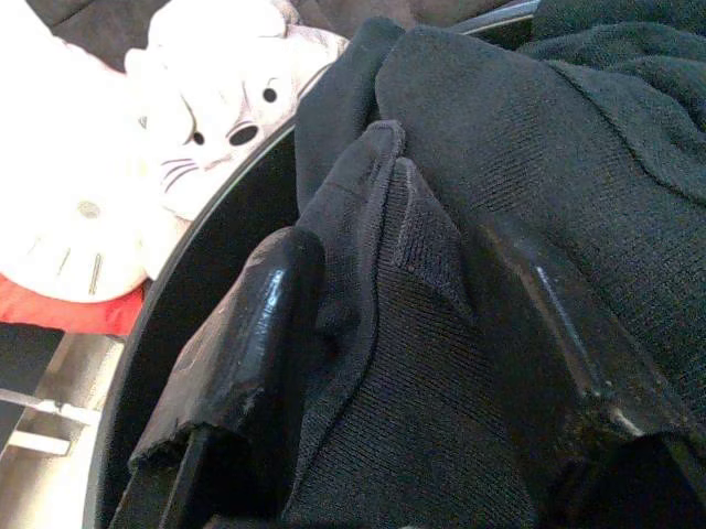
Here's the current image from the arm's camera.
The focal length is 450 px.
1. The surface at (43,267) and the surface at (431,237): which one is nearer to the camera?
Out of the surface at (43,267) and the surface at (431,237), closest to the camera is the surface at (431,237).
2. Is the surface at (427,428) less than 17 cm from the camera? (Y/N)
Y
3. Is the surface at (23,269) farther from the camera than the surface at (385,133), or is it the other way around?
In terms of distance to the camera, between the surface at (23,269) and the surface at (385,133) the larger belongs to the surface at (23,269).
